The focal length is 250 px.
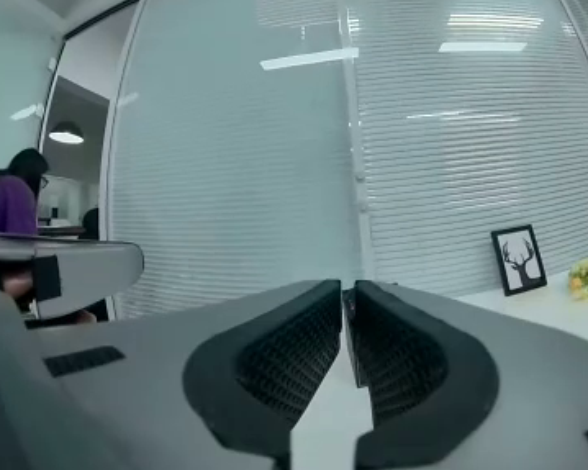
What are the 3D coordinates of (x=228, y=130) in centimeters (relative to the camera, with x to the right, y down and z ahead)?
(-26.3, -38.6, 89.3)

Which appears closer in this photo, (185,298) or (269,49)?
(269,49)

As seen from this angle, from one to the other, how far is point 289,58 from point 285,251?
2.388ft

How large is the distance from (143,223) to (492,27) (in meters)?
1.697

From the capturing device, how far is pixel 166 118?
97.8cm

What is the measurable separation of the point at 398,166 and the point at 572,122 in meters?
0.763

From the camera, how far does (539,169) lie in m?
0.587

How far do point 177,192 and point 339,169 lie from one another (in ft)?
2.139

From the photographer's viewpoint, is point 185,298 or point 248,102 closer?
point 248,102

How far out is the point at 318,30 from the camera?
2.471 ft

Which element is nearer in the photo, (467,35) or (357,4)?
(467,35)

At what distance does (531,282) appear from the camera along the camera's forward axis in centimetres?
57.7

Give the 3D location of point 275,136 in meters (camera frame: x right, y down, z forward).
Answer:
(-0.073, -0.344, 0.841)

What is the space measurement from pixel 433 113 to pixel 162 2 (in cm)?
158.0

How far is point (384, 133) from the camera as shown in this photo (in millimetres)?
735

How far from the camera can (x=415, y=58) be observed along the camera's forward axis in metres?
0.664

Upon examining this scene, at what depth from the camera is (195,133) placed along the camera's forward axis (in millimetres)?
938

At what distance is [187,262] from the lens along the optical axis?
992 mm

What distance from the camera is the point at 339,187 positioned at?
31.36 inches

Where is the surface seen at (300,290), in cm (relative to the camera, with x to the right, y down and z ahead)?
(0.2, 2.3, 10.5)

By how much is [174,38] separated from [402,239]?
1379 millimetres
